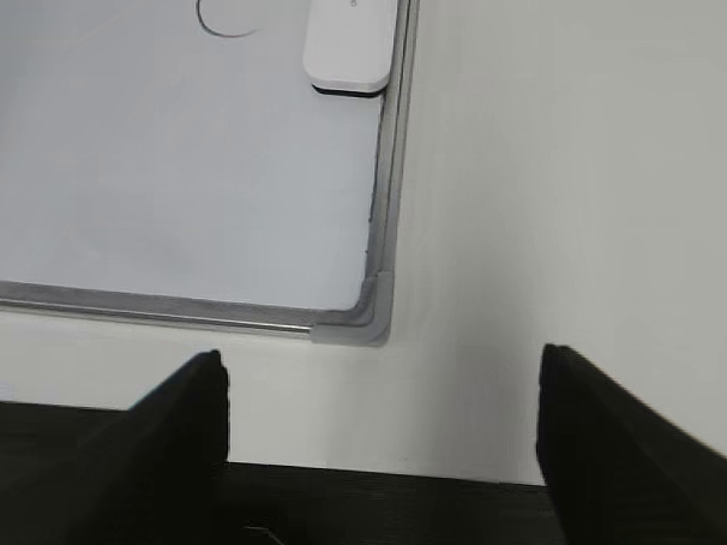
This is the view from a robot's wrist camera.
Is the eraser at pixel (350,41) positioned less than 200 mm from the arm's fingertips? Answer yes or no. no
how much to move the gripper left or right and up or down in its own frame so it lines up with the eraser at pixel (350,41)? left: 15 mm; up: 45 mm
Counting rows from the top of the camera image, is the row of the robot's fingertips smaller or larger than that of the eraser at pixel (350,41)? larger
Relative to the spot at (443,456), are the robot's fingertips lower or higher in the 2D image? higher
